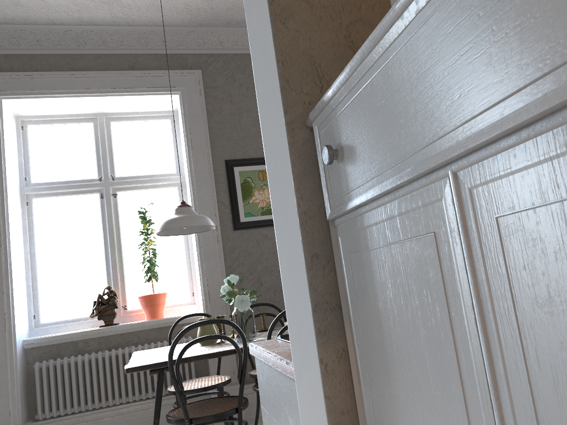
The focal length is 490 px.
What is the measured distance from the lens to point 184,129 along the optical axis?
13.7 ft

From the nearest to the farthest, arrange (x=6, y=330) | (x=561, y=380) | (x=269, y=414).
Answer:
(x=561, y=380) < (x=269, y=414) < (x=6, y=330)

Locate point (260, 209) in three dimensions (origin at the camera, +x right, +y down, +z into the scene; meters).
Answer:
(-0.38, -0.03, 4.23)

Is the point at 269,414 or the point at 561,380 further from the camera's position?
the point at 269,414

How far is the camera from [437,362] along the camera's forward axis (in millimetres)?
500

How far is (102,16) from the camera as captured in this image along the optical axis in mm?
3850

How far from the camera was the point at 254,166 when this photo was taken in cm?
428

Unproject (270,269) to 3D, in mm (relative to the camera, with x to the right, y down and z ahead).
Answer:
(-291, 482, 4169)

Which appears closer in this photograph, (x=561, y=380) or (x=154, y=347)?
(x=561, y=380)

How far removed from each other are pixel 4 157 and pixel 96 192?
751 mm

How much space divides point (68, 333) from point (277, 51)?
370 centimetres

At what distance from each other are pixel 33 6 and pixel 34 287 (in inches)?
85.8

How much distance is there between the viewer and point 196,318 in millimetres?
4099

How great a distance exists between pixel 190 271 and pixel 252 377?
1287 millimetres

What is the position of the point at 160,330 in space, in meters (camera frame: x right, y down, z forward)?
(-1.19, 0.97, 4.05)

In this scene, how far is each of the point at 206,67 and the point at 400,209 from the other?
4.11 m

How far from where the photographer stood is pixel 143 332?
4011mm

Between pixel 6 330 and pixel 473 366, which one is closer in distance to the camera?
pixel 473 366

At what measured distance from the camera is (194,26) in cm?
418

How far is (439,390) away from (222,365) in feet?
11.9

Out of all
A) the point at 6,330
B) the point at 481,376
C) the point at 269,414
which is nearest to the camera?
the point at 481,376

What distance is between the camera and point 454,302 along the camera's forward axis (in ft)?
1.51

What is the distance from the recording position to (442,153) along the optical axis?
44 centimetres
